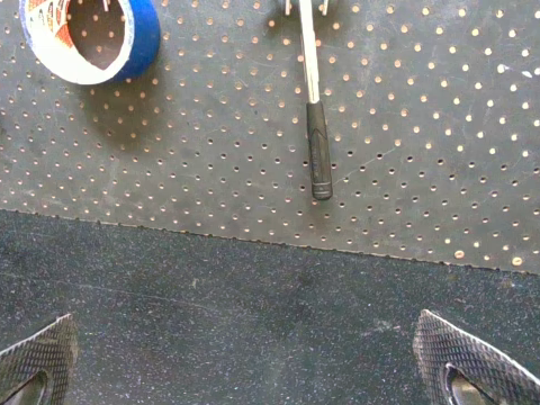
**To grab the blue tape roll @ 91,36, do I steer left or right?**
left

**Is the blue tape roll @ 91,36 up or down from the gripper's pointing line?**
up

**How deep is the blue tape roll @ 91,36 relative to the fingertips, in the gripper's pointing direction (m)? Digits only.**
0.281

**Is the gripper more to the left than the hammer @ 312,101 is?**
Yes

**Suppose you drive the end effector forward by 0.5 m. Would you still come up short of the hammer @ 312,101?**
No

